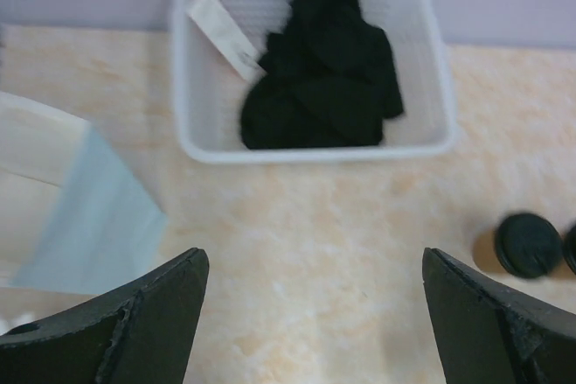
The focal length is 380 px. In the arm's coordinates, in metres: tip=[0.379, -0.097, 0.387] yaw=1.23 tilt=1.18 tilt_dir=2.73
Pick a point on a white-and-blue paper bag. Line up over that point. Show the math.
White-and-blue paper bag: pixel (24, 192)
Where the gripper would land: (269, 309)
Gap right in the picture ≈ -0.168 m
Gap up in the picture ≈ 0.055 m
Picture right, in the arm's axes = (cos(yaw), sin(yaw)) = (cos(1.23), sin(1.23)) = (0.334, 0.942)
Picture up, in the arm's axes = (-sin(yaw), cos(yaw)) = (-0.942, 0.334)
Move = gap right · picture right + gap up · picture up = -0.168 · (0.334, 0.942) + 0.055 · (-0.942, 0.334) = (-0.108, -0.140) m
Goal = tip + move = (0.379, -0.097) + (-0.108, -0.140) = (0.271, -0.237) m
Distance to move = √((-0.108)² + (-0.140)²) = 0.177 m
Lined up already (within 0.02 m)? 0.177 ≥ 0.02, so no
